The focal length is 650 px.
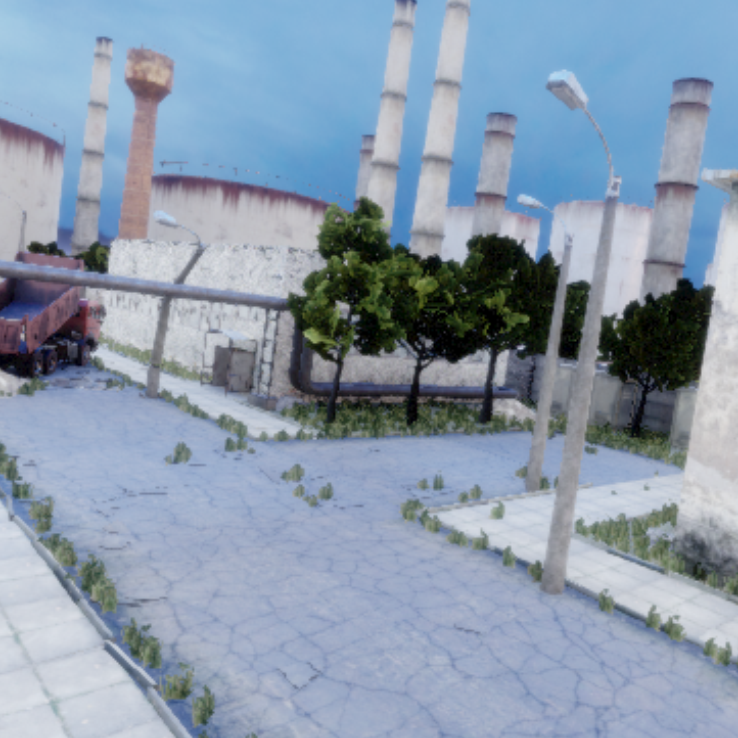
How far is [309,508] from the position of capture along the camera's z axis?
18.0m

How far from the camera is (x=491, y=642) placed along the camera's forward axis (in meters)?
11.5

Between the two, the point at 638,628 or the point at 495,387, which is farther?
the point at 495,387

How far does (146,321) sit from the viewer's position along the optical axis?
47820 millimetres

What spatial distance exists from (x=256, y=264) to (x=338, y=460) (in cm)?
1601

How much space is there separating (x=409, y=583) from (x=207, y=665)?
481 centimetres

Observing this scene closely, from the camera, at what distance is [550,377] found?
2180cm

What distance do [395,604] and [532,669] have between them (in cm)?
300

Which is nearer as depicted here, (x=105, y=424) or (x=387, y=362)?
(x=105, y=424)

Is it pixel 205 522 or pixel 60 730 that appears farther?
pixel 205 522

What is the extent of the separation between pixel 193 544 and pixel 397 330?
51.3ft

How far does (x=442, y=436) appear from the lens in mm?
30610

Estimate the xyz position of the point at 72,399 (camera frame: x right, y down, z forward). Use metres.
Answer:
(-12.17, 1.27, 29.20)

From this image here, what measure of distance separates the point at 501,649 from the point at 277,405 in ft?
75.6

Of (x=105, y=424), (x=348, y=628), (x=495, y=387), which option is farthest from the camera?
(x=495, y=387)

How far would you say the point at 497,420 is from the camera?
3706 cm

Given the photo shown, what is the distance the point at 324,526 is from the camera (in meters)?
16.7

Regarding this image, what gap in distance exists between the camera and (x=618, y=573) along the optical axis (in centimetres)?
1537

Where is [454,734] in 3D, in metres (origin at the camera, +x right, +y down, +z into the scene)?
(1.21, 4.99, 8.90)

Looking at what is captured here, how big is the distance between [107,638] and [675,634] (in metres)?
10.1

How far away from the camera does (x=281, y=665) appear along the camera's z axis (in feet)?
33.8

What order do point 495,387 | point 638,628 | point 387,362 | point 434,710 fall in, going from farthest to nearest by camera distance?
point 495,387 → point 387,362 → point 638,628 → point 434,710

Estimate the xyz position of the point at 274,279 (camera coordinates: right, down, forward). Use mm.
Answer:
(-4632, -4633, 34479)
